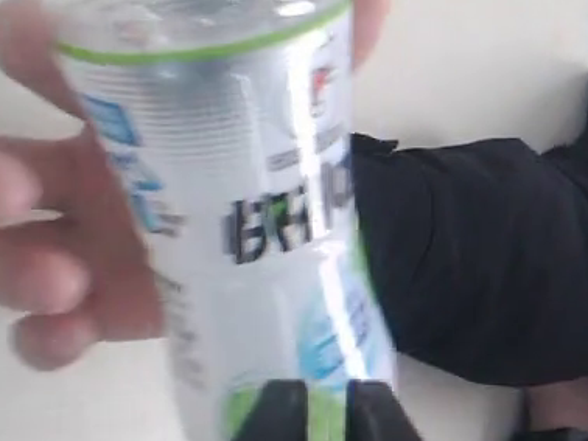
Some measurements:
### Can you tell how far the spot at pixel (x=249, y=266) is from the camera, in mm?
152mm

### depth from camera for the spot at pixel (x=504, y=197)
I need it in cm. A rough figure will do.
42cm

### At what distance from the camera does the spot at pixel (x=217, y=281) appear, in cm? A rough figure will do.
15cm

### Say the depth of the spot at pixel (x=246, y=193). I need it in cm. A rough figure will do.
14cm

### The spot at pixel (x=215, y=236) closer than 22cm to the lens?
yes

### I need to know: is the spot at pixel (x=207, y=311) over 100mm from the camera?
yes

